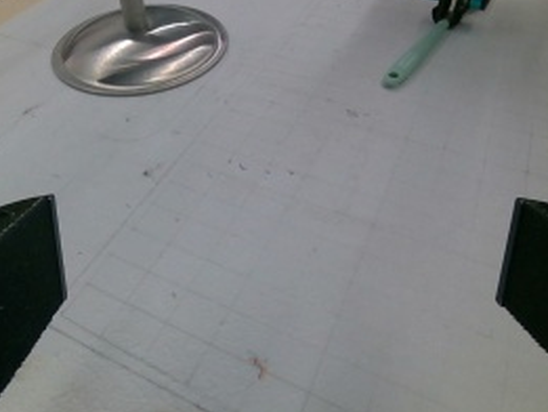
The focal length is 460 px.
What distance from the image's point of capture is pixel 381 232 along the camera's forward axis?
252 millimetres

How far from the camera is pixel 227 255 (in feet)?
0.782

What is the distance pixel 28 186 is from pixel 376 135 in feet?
0.734

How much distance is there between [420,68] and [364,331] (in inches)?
9.06

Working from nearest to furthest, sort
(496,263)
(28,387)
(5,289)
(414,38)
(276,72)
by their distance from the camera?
(5,289), (28,387), (496,263), (276,72), (414,38)

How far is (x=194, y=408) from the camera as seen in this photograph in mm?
188

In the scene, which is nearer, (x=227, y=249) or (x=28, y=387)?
(x=28, y=387)

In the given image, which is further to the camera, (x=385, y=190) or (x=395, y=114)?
(x=395, y=114)

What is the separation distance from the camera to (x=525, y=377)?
0.203 metres

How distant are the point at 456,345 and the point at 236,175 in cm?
14.7

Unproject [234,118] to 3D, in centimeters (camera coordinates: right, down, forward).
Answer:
(-2.8, -6.1, 31.4)

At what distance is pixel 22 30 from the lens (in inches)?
15.56

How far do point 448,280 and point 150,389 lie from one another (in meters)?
0.150

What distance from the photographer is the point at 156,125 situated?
308 mm

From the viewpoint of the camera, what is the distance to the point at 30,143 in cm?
29.2

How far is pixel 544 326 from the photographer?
8.3 centimetres

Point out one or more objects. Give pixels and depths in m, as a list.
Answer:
- utensil (418,49): 0.369 m

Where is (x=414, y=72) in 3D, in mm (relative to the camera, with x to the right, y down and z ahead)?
(107, -103, 356)
